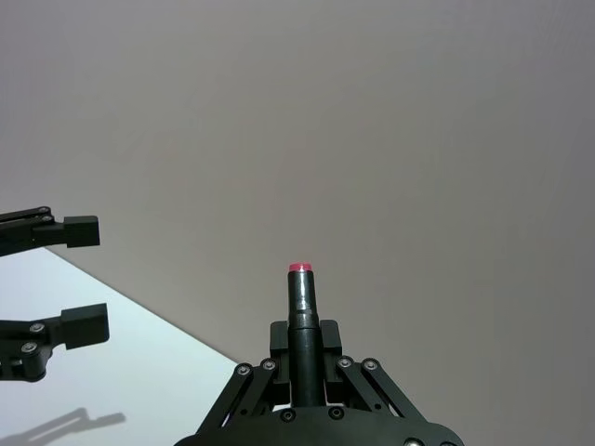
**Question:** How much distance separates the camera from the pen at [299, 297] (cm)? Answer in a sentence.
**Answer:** The pen at [299, 297] lies at roughly 15 centimeters from the camera.

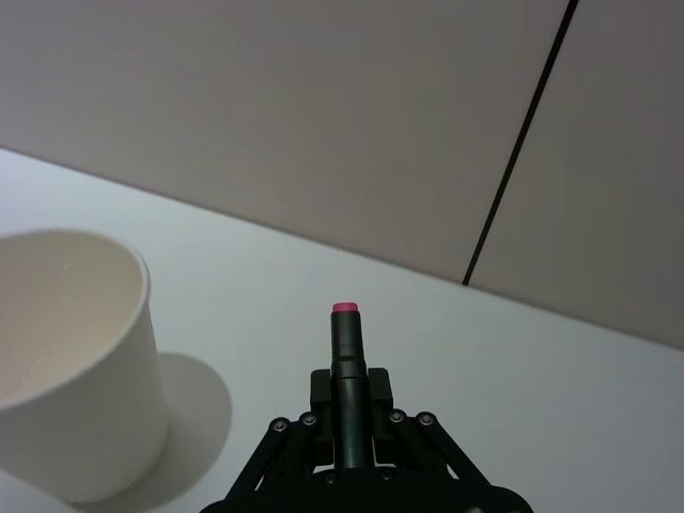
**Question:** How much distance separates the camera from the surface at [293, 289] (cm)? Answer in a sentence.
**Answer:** The surface at [293, 289] lies at roughly 32 centimeters from the camera.

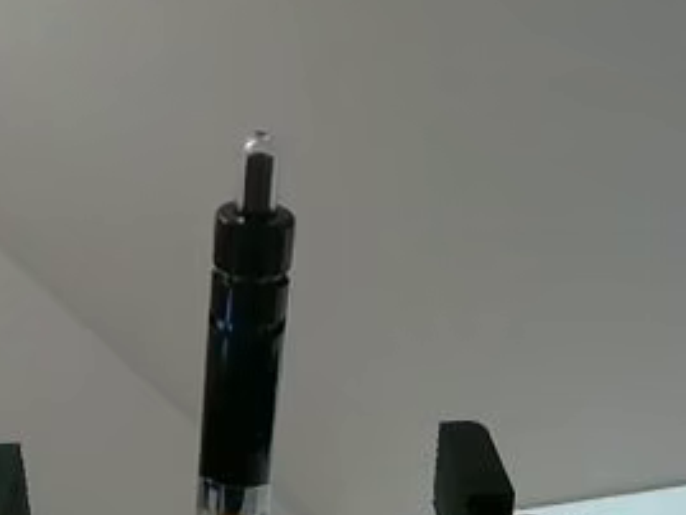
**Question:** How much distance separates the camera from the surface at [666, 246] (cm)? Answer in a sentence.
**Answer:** The surface at [666, 246] lies at roughly 42 centimeters from the camera.

